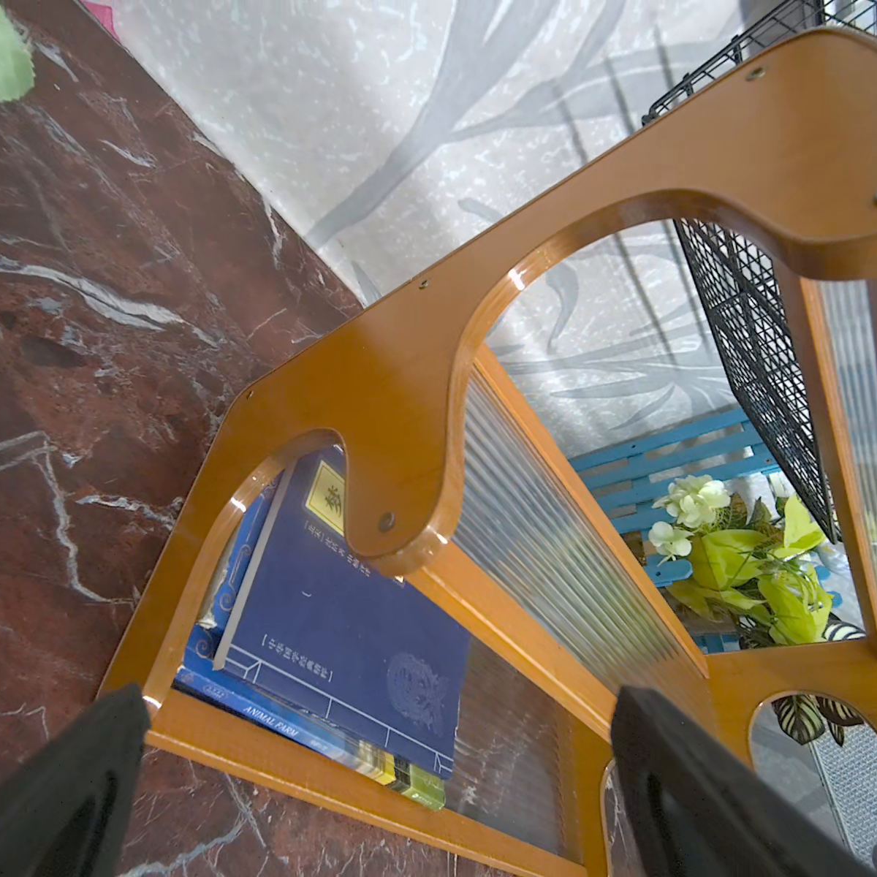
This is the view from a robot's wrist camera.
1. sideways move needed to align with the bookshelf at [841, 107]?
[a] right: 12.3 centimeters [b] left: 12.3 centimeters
a
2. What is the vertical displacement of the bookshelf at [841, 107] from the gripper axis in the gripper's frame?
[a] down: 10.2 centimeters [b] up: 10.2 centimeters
b
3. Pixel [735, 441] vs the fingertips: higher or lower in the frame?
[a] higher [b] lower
a
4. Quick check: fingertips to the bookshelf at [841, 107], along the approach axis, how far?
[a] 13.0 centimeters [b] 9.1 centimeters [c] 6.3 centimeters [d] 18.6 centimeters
b
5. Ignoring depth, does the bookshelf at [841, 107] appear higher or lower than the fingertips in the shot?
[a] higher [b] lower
a
